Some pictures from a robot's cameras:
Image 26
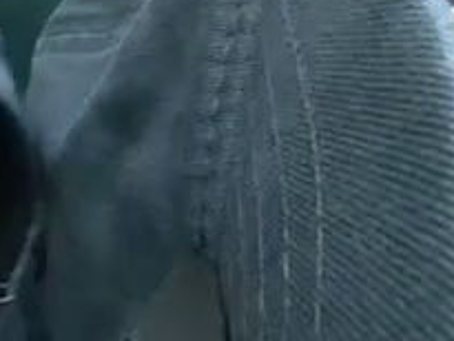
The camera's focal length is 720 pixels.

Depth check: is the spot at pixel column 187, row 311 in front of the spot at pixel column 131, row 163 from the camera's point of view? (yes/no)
Yes.
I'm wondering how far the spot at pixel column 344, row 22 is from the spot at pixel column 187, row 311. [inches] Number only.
1.5
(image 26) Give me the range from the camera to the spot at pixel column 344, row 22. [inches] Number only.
3.3
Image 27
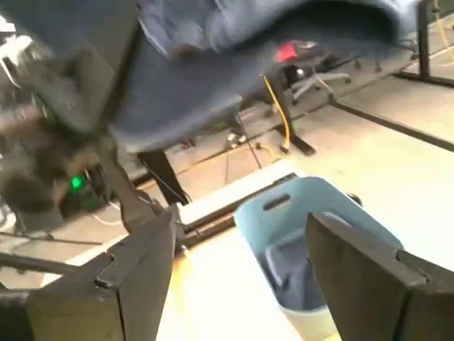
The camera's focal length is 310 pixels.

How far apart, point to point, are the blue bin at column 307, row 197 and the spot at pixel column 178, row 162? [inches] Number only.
119.7
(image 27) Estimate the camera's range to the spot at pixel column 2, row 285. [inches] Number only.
26.4
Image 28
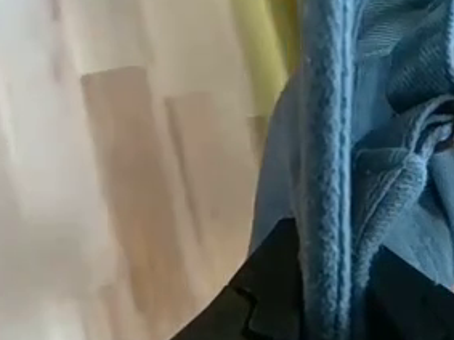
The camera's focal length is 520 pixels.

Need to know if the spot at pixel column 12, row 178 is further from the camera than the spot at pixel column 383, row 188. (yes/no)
Yes.
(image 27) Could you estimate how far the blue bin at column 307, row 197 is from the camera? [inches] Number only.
24.6
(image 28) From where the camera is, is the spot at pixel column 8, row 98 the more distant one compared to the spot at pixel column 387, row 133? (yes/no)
Yes.
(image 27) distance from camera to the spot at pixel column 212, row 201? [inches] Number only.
34.7
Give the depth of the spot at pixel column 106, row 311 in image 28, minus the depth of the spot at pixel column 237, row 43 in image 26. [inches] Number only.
7.8
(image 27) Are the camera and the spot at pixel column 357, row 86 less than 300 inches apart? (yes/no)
Yes.
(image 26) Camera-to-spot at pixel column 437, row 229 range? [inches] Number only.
2.7
